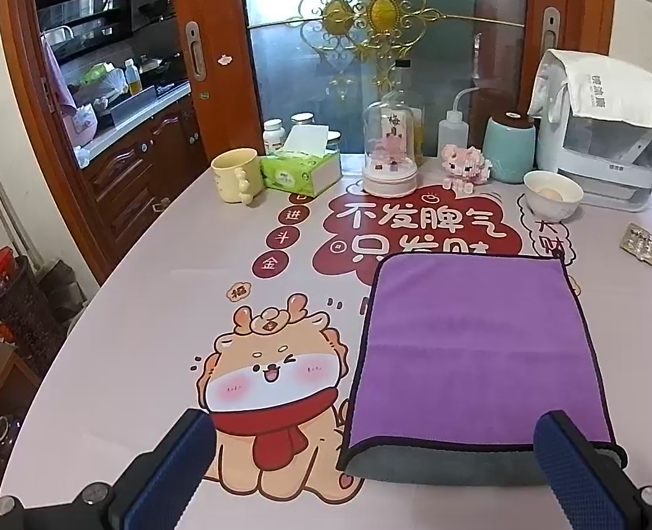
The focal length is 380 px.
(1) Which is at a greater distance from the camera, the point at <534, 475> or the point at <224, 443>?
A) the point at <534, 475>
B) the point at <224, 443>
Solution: B
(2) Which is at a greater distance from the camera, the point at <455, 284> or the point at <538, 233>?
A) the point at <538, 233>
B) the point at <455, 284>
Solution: A
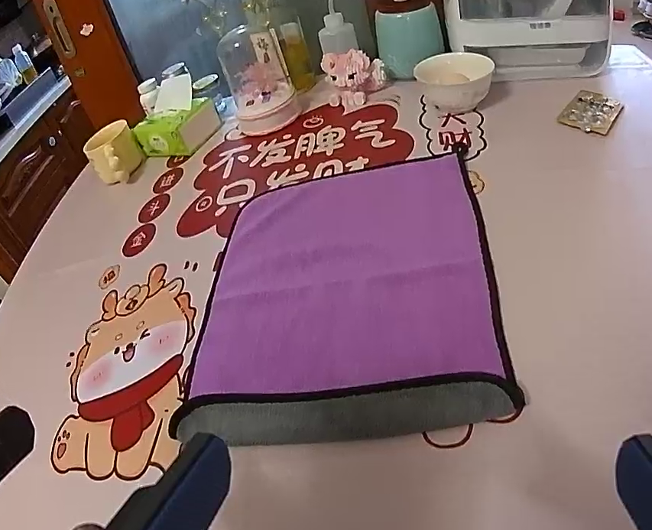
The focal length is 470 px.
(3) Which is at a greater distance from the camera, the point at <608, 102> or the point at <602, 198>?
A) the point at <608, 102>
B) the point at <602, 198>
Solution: A
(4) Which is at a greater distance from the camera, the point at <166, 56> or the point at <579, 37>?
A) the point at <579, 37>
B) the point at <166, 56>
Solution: B
